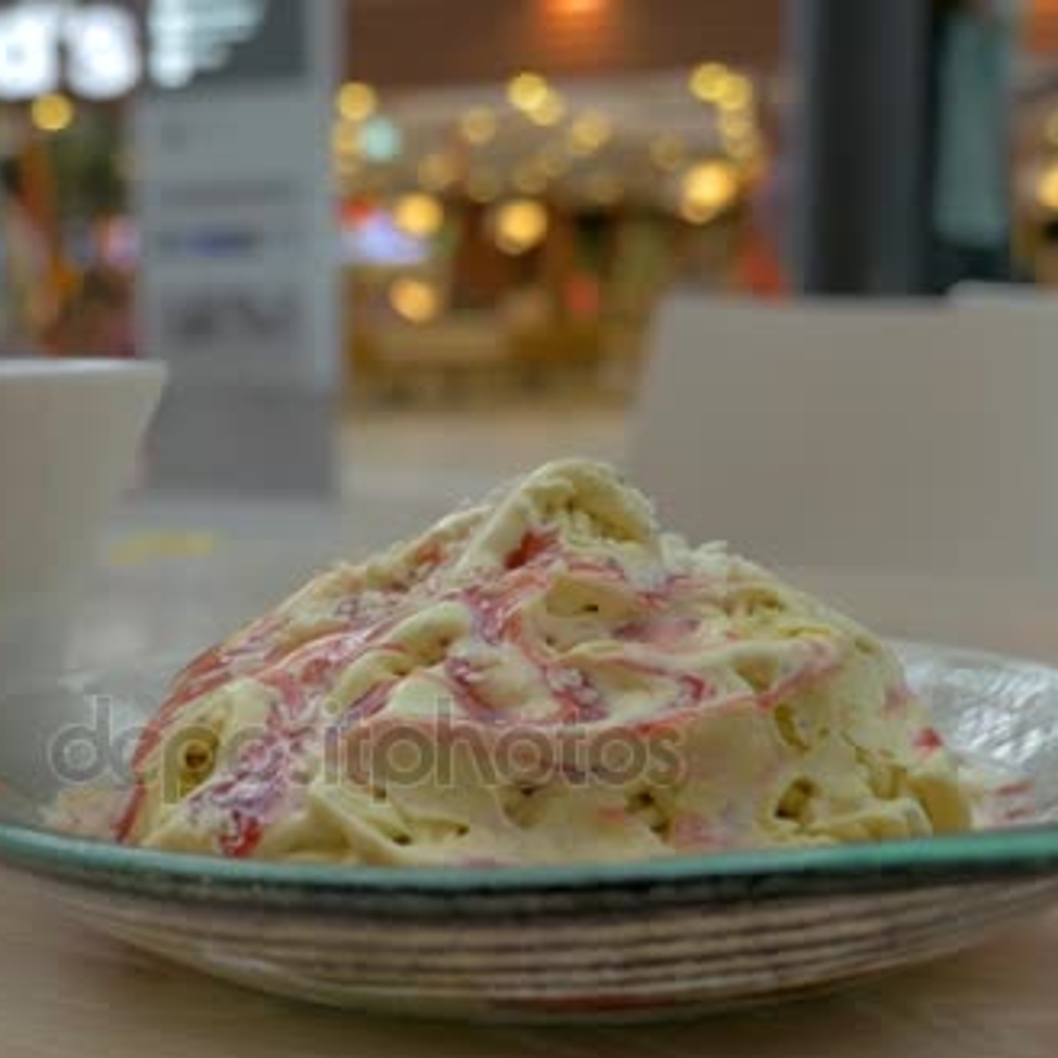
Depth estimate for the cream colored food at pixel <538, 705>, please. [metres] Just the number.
0.437
